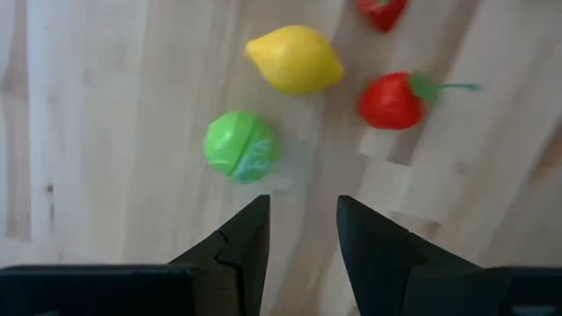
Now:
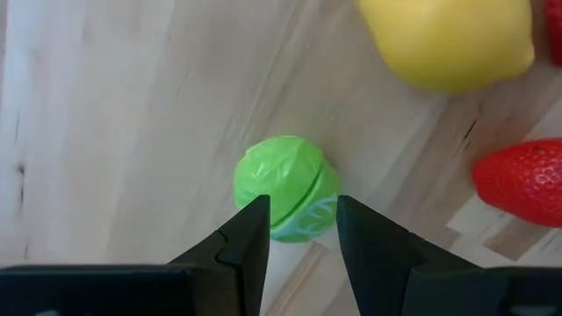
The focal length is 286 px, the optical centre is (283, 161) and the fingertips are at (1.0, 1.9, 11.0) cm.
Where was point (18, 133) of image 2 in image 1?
[44, 160]
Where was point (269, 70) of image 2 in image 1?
[213, 75]
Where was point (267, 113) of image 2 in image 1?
[218, 102]
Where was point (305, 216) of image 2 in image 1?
[251, 155]
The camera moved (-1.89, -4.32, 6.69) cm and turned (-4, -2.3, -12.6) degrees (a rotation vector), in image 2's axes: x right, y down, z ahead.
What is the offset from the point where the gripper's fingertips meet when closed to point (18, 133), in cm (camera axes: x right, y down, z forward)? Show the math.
Match in image 1: (44, 160)
Lens distortion: small
Without the rotation = (44, 160) rotated by (4, 2.3, 12.6) degrees = (69, 91)
Shift in x = 69 - 18 = 51 px
Pixels from centre = 69 - 283 = -214 px
Depth = (focal length × move right - pixels from centre × move ahead) / shift = (286 × (-1.89) - (-214) × 6.69) / 51 = (-540.54 - (-1431.66)) / 51 = 891.12 / 51 = 17.5 cm
Right of the camera ≈ -16.5 cm
Down from the camera ≈ -1.7 cm
Offset = (right, down, depth) - fingertips = (-16.5, -1.7, 17.5) - (1.0, 1.9, 11.0) = (-17.5, -3.6, 6.5) cm
Between the fingers? no
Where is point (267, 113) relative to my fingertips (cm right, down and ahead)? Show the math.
Match in image 1: (218, 102)
Lens distortion: small
Without the rotation = (218, 102) rotated by (4, 2.3, 12.6) degrees = (246, 70)
Shift in y = 70 - 113 = -43 px
Pixels from centre = 70 - 161 = -91 px
Depth = (focal length × move down - pixels from centre × move ahead) / shift = (286 × (-4.32) - (-91) × 6.69) / (-43) = (-1235.52 - (-608.79)) / (-43) = -626.73 / (-43) = 14.6 cm
Right of the camera = (x - centre x) × depth / focal length = (267 - 283) × 14.6 / 286 = -0.8 cm
Down from the camera = (y - centre y) × depth / focal length = (113 - 161) × 14.6 / 286 = -2.5 cm
Offset = (right, down, depth) - fingertips = (-0.8, -2.5, 14.6) - (1.0, 1.9, 11.0) = (-1.8, -4.4, 3.6) cm
Between the fingers? no
